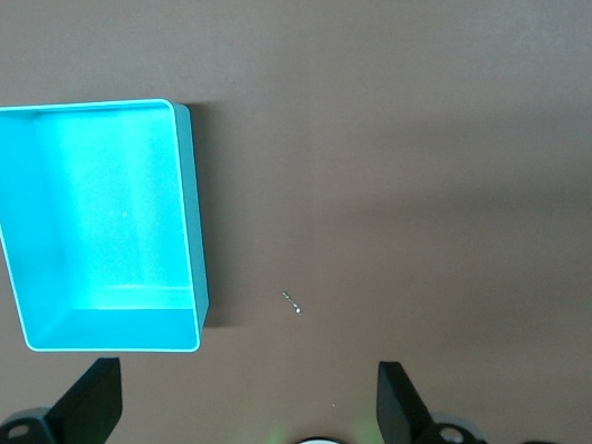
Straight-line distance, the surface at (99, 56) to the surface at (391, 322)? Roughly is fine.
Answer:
Approximately 511 millimetres
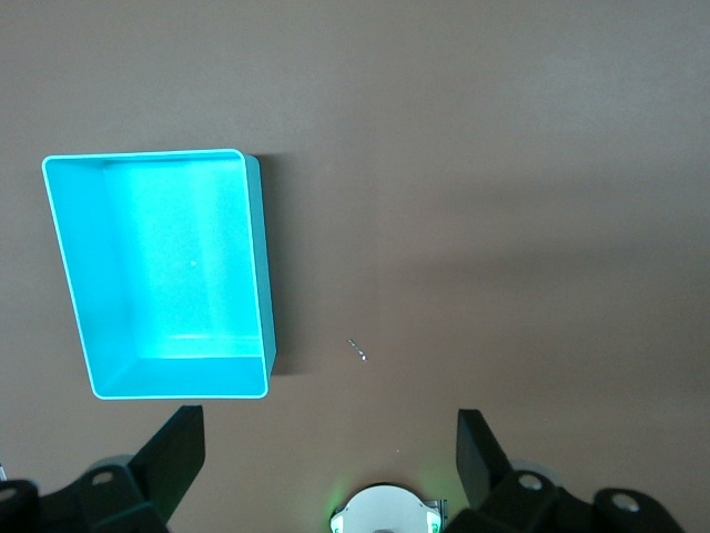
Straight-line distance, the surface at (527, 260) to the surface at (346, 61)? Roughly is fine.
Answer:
Approximately 343 millimetres
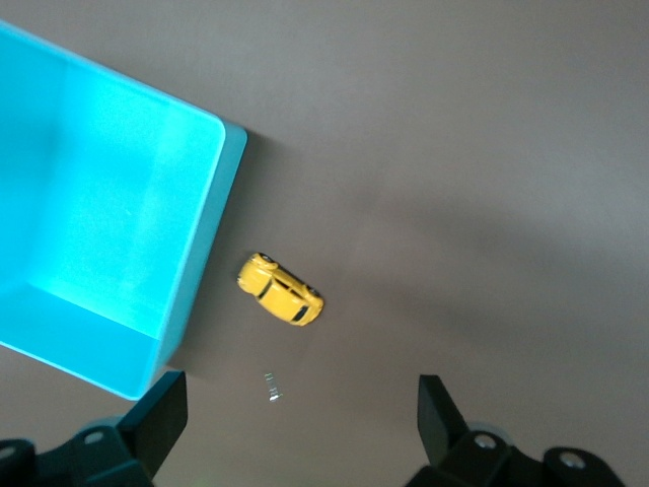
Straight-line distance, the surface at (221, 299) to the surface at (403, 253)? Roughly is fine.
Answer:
Approximately 207 millimetres
